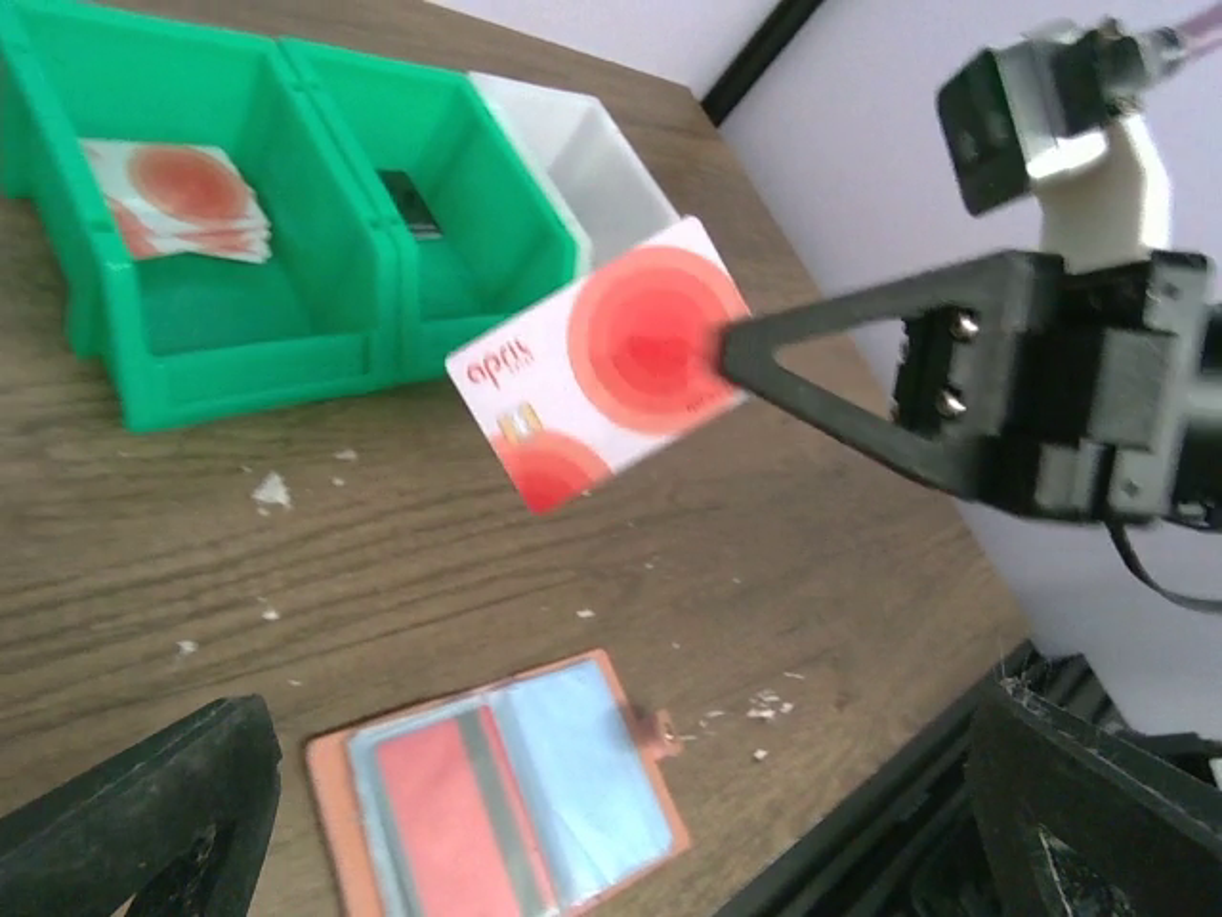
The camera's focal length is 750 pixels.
Vertical direction of the glossy green plastic bin at (x=149, y=81) from the card in the frame: up
The card, when compared with the glossy green plastic bin at (x=149, y=81) in the photo, sits on the right.
the depth move for the glossy green plastic bin at (x=149, y=81) to reach the card, relative to the camera, is closer
